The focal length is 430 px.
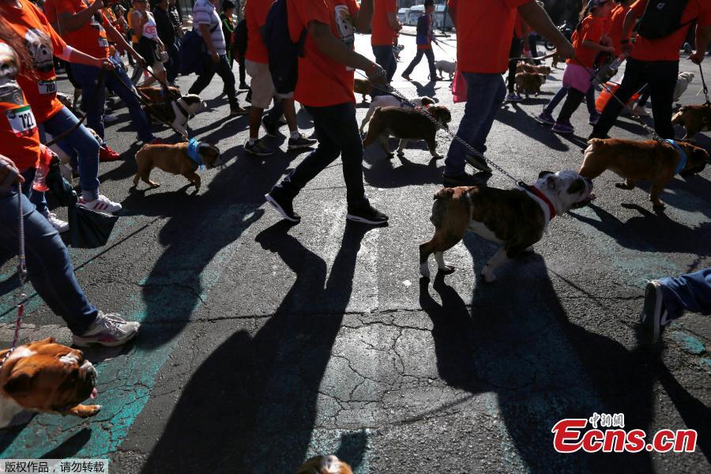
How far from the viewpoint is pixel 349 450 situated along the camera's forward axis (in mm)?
2168

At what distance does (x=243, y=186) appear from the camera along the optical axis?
5.45 metres

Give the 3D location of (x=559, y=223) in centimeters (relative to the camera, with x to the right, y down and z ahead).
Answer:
(207, -13, 432)

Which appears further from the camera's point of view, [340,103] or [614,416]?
[340,103]

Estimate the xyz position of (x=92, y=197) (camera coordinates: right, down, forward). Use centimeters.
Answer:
(-285, -43, 463)

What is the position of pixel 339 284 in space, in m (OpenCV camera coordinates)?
(-0.13, 0.39, 3.49)

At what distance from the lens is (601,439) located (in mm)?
2191

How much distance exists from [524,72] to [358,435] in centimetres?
990

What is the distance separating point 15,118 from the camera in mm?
2480

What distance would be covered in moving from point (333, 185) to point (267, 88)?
6.67ft

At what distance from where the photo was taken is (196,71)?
8.40 m

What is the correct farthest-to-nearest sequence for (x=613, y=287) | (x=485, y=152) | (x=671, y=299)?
(x=485, y=152), (x=613, y=287), (x=671, y=299)

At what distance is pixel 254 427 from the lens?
2297 millimetres

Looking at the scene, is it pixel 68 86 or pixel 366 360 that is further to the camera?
pixel 68 86

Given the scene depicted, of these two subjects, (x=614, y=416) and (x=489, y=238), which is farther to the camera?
(x=489, y=238)

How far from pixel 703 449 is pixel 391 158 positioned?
4918 mm

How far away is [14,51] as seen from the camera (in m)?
2.42

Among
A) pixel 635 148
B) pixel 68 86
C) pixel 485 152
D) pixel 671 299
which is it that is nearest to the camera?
pixel 671 299

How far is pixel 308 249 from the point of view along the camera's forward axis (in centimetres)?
401

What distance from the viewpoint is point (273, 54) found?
3668 millimetres

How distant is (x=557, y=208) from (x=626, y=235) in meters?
1.32

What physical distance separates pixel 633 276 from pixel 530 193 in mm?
1121

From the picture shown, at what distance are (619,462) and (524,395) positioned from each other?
0.52 meters
